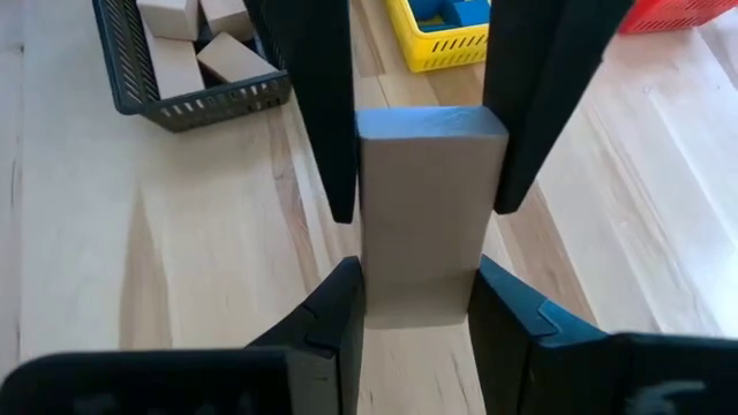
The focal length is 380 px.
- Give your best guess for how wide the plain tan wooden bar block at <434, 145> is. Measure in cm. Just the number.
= 2.9
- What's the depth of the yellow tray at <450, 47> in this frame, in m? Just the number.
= 0.277
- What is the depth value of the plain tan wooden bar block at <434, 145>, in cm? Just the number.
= 7.6
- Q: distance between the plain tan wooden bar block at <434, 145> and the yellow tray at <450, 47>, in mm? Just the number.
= 232
